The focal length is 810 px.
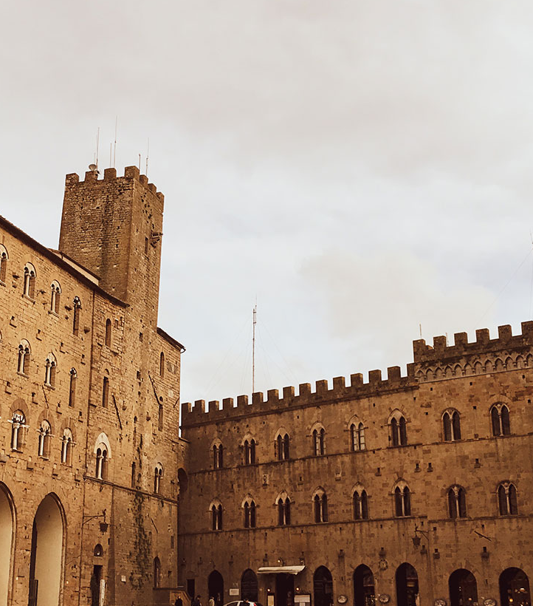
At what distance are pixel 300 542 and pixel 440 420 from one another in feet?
31.4

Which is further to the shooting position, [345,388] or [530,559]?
[345,388]

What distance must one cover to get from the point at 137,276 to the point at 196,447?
11.1m

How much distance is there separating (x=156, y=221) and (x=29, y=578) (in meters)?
20.4

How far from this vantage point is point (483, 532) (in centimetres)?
3606

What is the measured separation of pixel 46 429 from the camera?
32.8 m

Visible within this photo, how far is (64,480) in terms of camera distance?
3350 centimetres

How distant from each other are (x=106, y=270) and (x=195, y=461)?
12.5 m

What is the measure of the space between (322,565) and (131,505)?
396 inches

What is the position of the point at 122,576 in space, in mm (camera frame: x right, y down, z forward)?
(-6605, 12593, 36457)

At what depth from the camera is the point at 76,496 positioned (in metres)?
34.1

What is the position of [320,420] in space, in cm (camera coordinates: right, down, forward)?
(281, 620, 4247)

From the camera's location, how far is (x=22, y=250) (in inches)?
1301

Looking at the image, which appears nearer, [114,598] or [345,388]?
[114,598]

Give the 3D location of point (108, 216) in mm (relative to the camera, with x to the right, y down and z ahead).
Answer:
(-8244, -4532, 42273)

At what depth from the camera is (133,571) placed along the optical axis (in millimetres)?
37470

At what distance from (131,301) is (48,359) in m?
7.91

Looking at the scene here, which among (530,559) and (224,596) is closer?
(530,559)

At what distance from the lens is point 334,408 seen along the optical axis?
1662 inches

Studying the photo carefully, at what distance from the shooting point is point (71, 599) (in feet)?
107

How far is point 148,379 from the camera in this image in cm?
4156
